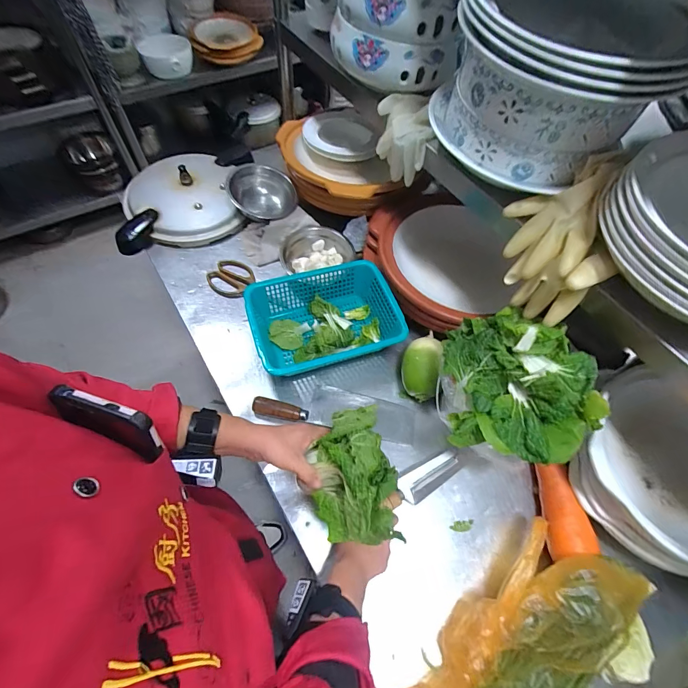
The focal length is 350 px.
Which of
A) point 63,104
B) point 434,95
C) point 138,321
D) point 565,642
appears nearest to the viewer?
point 565,642

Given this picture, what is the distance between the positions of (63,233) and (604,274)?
2147 millimetres

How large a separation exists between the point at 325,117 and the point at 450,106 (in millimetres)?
462

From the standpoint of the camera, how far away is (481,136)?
513 mm

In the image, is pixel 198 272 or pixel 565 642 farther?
pixel 198 272

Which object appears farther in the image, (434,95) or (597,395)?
(434,95)

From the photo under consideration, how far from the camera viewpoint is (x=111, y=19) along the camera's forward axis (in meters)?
1.388

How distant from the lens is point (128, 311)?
1.873 m

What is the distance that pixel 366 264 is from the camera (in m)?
0.767

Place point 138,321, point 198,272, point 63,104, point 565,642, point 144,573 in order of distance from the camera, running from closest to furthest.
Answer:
1. point 144,573
2. point 565,642
3. point 198,272
4. point 63,104
5. point 138,321

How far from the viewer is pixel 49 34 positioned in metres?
1.280

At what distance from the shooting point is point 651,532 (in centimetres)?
51.1

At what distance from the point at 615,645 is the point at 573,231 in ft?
1.786

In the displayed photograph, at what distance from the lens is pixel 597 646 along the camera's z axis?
0.455m

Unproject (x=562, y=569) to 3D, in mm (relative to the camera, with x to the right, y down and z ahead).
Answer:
(319, 329, 514)

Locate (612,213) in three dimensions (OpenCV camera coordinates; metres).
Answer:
(0.356, -0.173, 0.467)

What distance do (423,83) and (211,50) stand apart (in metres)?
1.257

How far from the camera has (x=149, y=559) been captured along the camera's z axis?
0.223 meters

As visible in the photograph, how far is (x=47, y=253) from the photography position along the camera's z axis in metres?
1.703

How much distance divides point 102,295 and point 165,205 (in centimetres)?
125.3

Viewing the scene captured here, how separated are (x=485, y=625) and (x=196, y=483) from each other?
1.441 ft

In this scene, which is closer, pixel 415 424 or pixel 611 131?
pixel 611 131

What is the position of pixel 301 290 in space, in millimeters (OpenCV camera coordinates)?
(-93, -117, 771)
